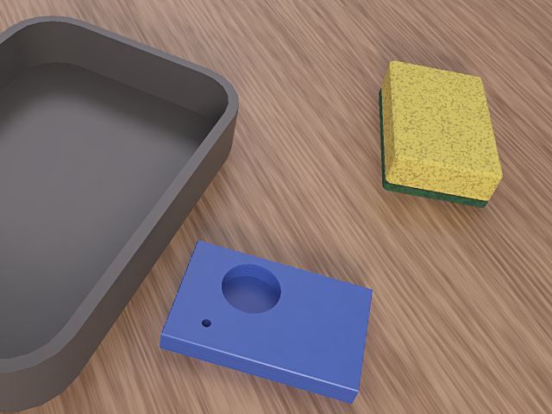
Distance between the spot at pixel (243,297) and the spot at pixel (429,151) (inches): 6.2
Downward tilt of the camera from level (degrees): 46
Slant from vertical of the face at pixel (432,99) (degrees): 90
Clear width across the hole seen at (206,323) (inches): 0.2
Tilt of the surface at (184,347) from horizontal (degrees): 90
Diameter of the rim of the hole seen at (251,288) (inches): 1.3
